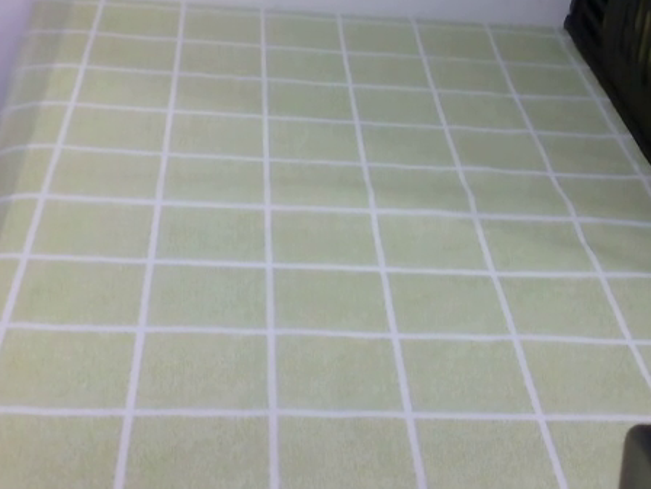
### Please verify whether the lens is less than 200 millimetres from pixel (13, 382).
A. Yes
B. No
B. No

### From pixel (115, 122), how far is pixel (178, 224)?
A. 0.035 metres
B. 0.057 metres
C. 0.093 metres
C. 0.093 metres

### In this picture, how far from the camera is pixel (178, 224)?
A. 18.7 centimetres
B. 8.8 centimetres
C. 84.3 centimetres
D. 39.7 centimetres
D. 39.7 centimetres

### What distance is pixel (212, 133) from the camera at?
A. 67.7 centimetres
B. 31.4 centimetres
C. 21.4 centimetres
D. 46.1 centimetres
D. 46.1 centimetres

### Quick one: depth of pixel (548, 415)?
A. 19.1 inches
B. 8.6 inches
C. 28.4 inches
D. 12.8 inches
D. 12.8 inches

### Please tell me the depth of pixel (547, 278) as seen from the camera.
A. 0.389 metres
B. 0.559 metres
A. 0.389 metres

